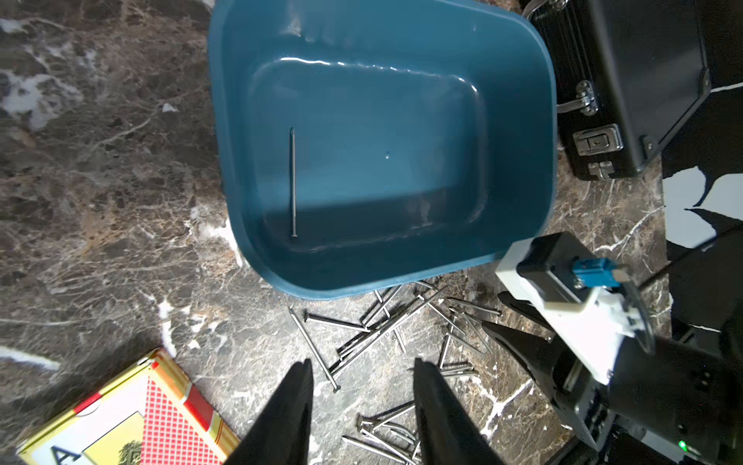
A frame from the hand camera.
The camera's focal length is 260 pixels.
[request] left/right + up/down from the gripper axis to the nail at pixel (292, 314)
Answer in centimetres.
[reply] The in-plane displacement from the gripper axis to the nail at pixel (292, 314) amounts to 5.6 cm left and 5.9 cm down.
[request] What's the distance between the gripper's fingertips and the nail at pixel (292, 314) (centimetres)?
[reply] Measured from the fingertips, the nail at pixel (292, 314) is 12.0 cm away.
